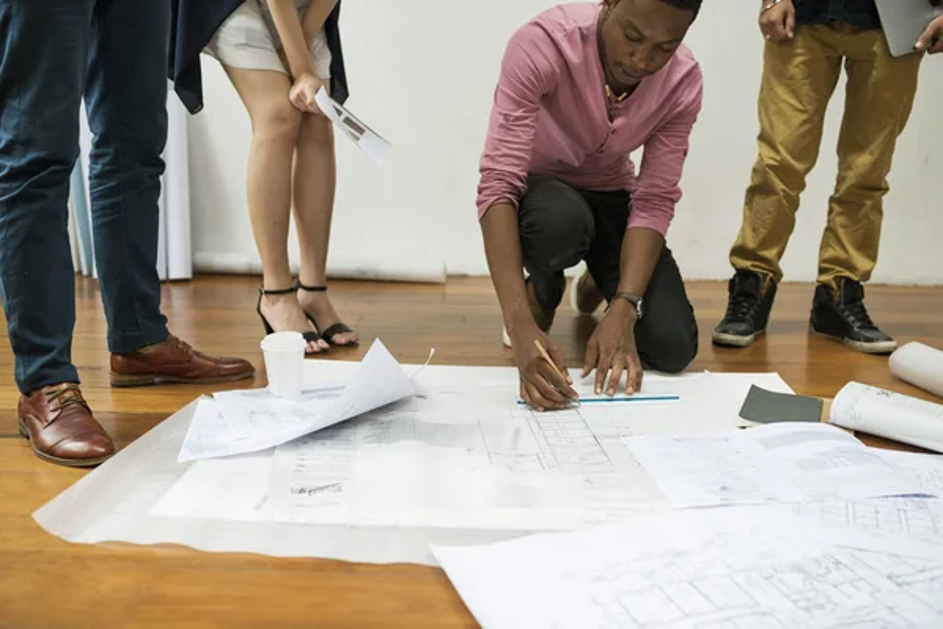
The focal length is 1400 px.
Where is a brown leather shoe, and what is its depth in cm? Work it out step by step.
Position in the image: (175, 365)
Edge pixels: (112, 365), (253, 367)
Size in the image = sqrt((253 - 112)^2 + (367 - 365)^2) = 141 px
Actual size ≈ 27.1 cm
Depth = focal length * actual size / size in the image = 1400 * 27.1 / 141 = 269.1 cm
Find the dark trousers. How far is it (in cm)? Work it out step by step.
Position in the image: (601, 247)
Edge pixels: (528, 191), (697, 353)
Size in the image = sqrt((697 - 528)^2 + (353 - 191)^2) = 234 px
Actual size ≈ 48.0 cm
Depth = focal length * actual size / size in the image = 1400 * 48.0 / 234 = 287.2 cm
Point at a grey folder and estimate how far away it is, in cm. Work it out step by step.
Position in the image: (778, 408)
Edge pixels: (744, 406), (821, 409)
Size in the image = sqrt((821 - 744)^2 + (409 - 406)^2) = 77 px
Actual size ≈ 13.7 cm
Depth = focal length * actual size / size in the image = 1400 * 13.7 / 77 = 249.1 cm
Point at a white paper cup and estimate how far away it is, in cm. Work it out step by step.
Position in the image: (285, 362)
Edge pixels: (283, 332), (288, 398)
Size in the image = sqrt((288 - 283)^2 + (398 - 332)^2) = 66 px
Actual size ≈ 11.8 cm
Depth = focal length * actual size / size in the image = 1400 * 11.8 / 66 = 250.3 cm
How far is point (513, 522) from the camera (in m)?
2.087
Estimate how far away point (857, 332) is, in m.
3.179
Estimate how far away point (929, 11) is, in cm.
302.0
